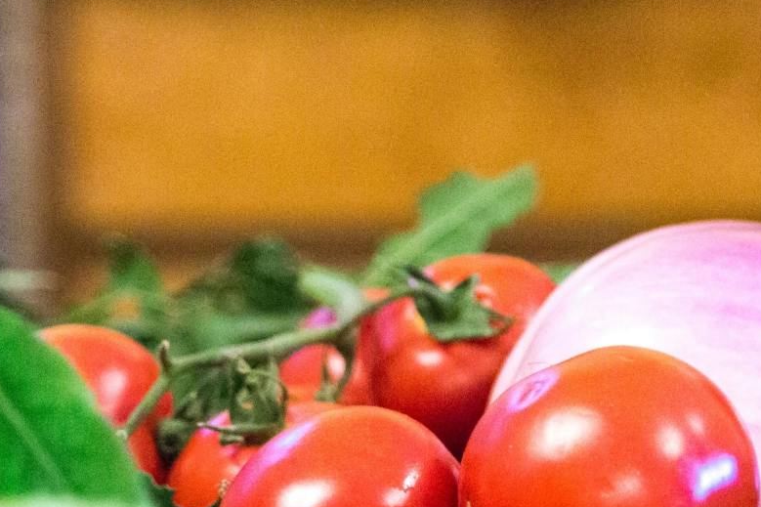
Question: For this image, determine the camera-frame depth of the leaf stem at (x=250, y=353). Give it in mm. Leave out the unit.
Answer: 478

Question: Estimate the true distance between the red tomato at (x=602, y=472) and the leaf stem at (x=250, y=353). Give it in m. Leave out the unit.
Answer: 0.099

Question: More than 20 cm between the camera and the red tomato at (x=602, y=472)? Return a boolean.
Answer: True

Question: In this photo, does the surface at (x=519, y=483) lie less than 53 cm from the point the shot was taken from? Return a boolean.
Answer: True

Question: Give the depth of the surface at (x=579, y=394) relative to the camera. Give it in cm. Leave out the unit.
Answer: 41.2

